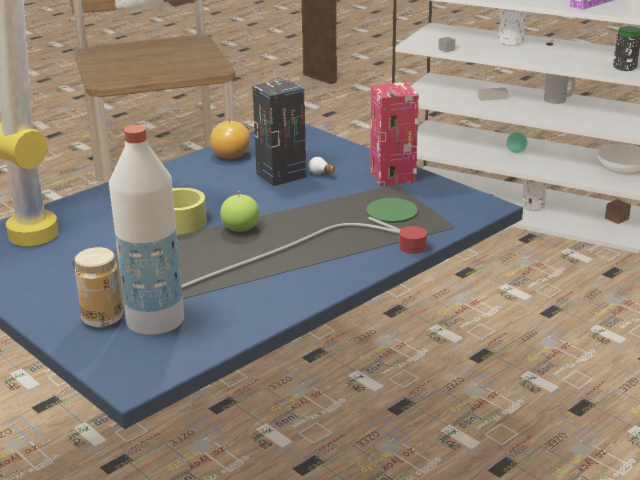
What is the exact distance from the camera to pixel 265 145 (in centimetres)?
196.3

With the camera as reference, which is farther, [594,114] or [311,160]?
[594,114]

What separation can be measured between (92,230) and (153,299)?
383 mm

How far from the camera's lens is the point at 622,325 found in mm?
2622

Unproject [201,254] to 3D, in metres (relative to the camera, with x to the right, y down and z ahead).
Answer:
(-0.202, 0.025, 1.742)

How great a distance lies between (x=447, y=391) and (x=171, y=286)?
3.476ft

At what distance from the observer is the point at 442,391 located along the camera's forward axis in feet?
7.832

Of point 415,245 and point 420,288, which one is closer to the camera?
point 415,245

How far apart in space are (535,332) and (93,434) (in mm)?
1118

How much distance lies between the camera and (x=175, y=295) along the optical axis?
1520 millimetres

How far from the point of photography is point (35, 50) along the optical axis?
15.557ft

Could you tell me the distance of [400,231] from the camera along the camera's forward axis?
68.75 inches

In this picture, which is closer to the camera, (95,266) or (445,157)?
(95,266)

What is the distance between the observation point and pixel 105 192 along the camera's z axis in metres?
1.969

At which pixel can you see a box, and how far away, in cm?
[394, 133], 193.0 cm

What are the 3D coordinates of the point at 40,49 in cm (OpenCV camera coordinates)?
(-129.8, -88.5, 475.4)

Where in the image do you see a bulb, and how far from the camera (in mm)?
(320, 166), 2004 mm

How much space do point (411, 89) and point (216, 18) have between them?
134.38 inches

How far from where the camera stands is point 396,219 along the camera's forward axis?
1.837 metres
